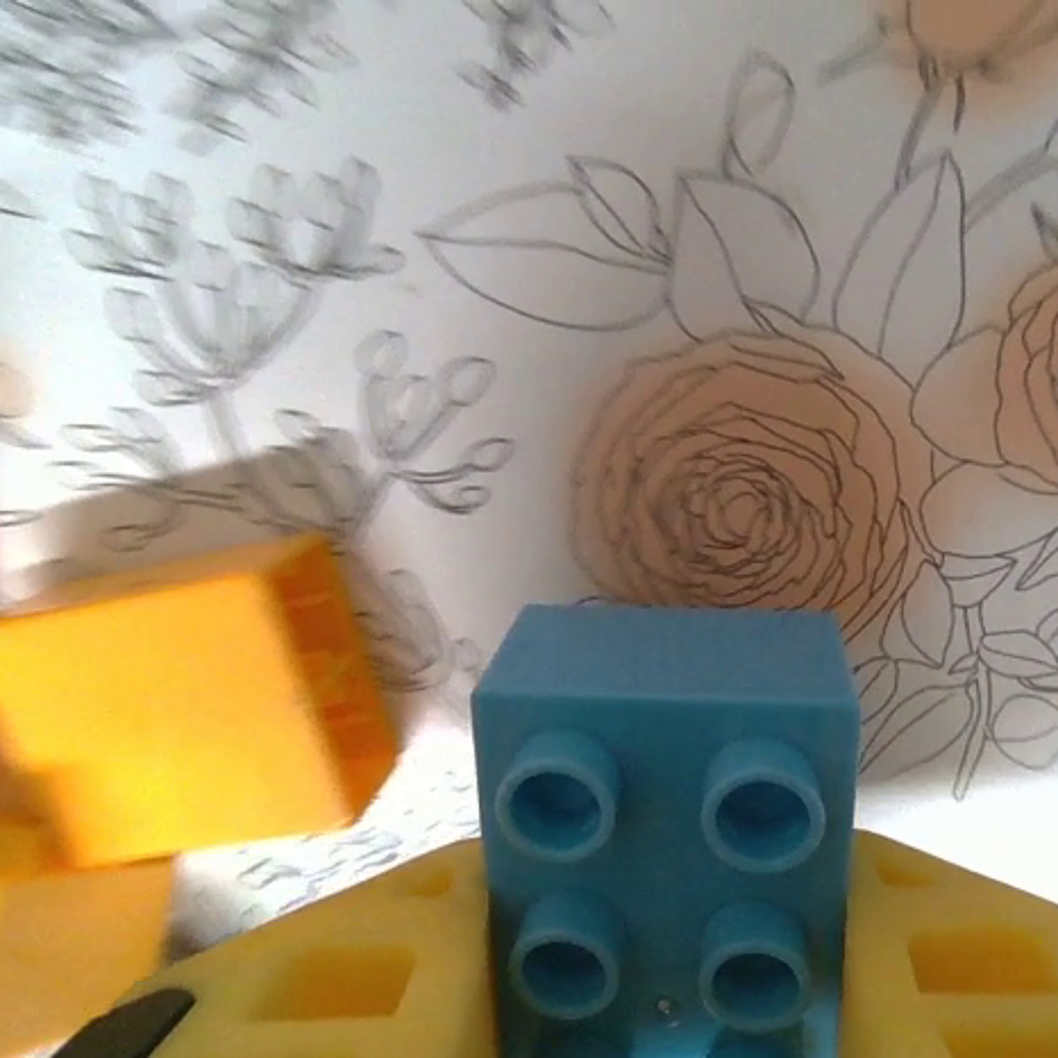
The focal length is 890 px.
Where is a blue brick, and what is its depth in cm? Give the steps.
Position in the image: (666, 750)
Opposite edges: (484, 847), (847, 847)
Span in pixels = 847 - 484 = 363 px
Actual span ≈ 3.1 cm
Depth = focal length × actual span / span in pixels = 890 × 3.1 / 363 = 7.6 cm
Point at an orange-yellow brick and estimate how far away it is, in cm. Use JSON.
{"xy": [185, 704], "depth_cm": 9.5}
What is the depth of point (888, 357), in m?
0.091
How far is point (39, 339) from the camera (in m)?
0.101
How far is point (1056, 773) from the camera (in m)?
0.103
